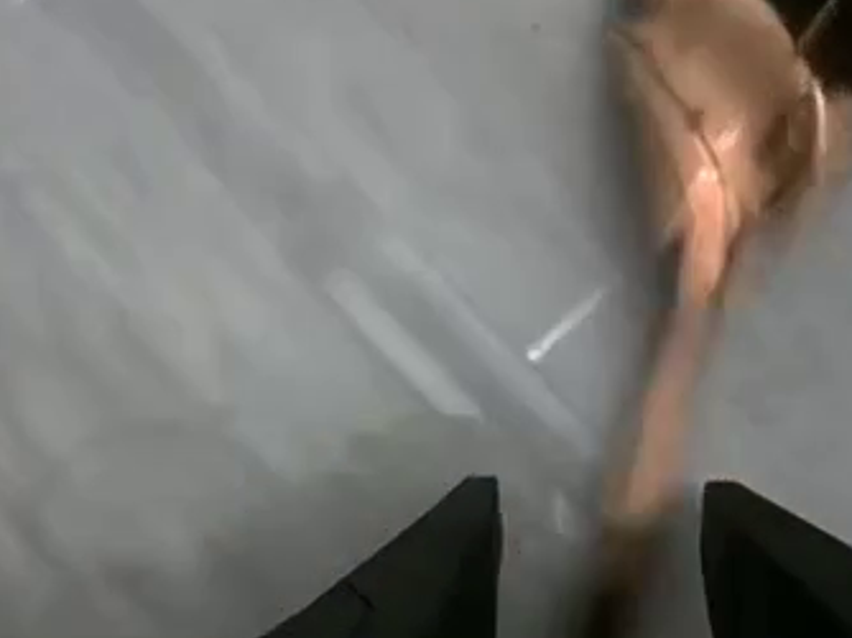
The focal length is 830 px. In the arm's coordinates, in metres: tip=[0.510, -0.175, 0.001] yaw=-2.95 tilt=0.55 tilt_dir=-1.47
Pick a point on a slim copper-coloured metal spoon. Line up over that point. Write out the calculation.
Slim copper-coloured metal spoon: pixel (702, 233)
Spot straight below the gripper: (604, 503)
Offset right in the picture ≈ 0.014 m
Offset up in the picture ≈ 0.036 m
Picture right, in the arm's axes = (cos(yaw), sin(yaw)) = (cos(-2.95), sin(-2.95)) = (-0.982, -0.190)
Picture up, in the arm's axes = (-sin(yaw), cos(yaw)) = (0.190, -0.982)
Move = offset right * picture right + offset up * picture up = 0.014 * (-0.982, -0.190) + 0.036 * (0.190, -0.982) = (-0.007, -0.038) m
Target = tip + move = (0.510, -0.175) + (-0.007, -0.038) = (0.503, -0.213) m
Distance to move = sqrt((-0.007)^2 + (-0.038)^2) = 0.039 m
Lined up already (within 0.02 m)? 0.039 >= 0.02, so no
